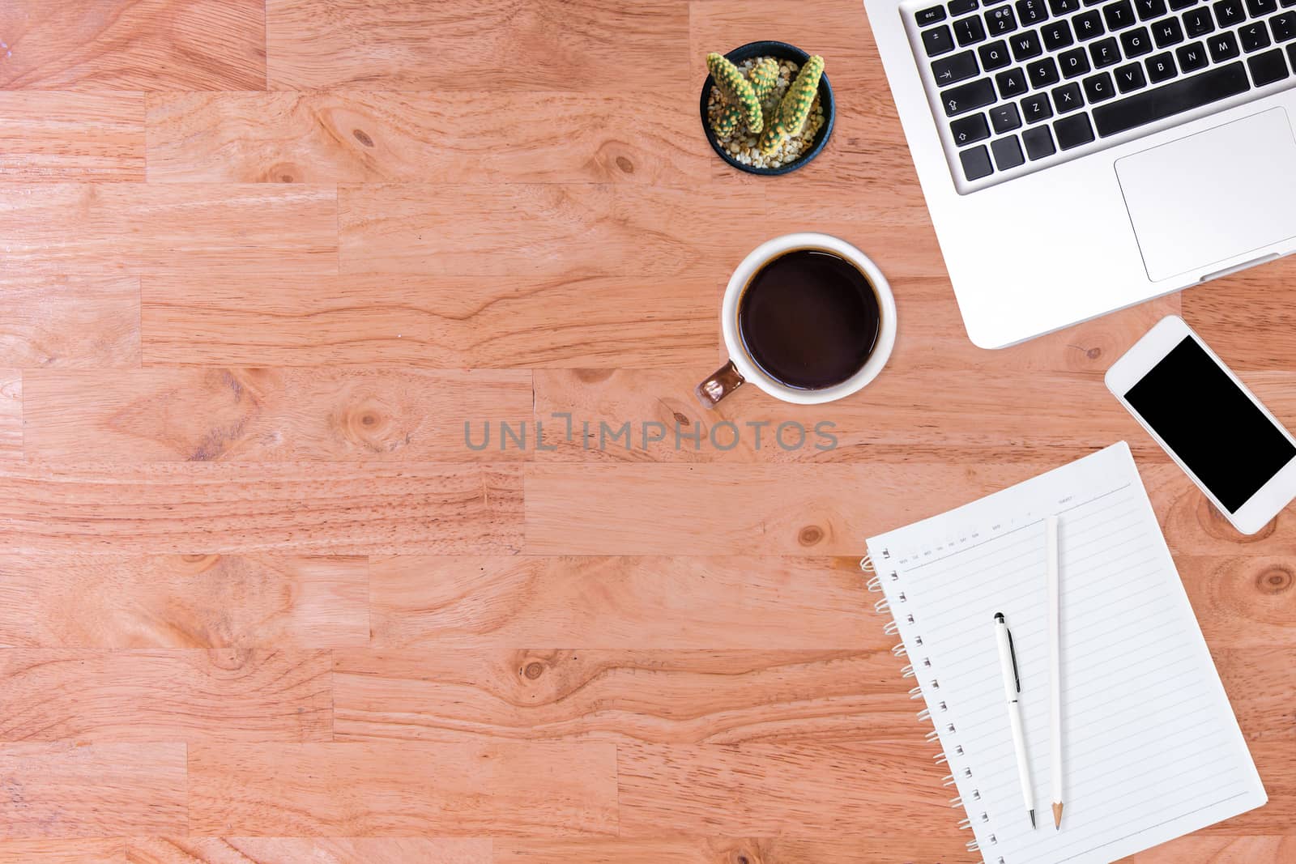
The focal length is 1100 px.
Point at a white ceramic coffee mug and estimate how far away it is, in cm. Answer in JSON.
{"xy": [740, 352], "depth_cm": 62.8}
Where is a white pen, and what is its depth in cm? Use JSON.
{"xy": [1015, 708], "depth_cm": 63.4}
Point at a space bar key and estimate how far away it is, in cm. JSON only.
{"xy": [1170, 99], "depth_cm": 59.8}
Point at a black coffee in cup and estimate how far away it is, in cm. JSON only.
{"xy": [809, 319], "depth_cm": 62.5}
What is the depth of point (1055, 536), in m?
0.636
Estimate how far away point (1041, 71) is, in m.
0.599
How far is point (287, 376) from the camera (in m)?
0.652
